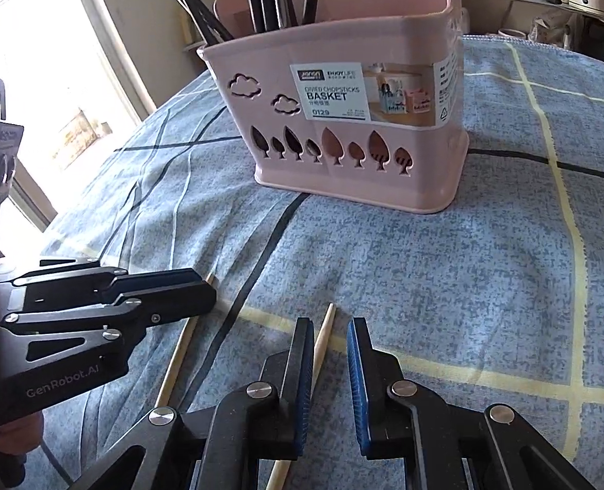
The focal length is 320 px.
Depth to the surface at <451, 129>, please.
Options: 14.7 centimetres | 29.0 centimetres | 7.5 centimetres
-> 14.7 centimetres
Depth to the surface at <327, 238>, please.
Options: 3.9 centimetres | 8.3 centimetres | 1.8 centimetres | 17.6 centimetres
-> 17.6 centimetres
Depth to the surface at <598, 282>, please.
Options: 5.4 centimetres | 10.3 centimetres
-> 10.3 centimetres
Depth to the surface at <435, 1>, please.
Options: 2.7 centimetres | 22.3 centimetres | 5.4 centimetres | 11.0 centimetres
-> 11.0 centimetres
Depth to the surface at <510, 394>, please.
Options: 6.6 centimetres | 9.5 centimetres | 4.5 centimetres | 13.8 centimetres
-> 9.5 centimetres
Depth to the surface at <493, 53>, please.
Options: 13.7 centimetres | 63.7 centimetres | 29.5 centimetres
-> 29.5 centimetres
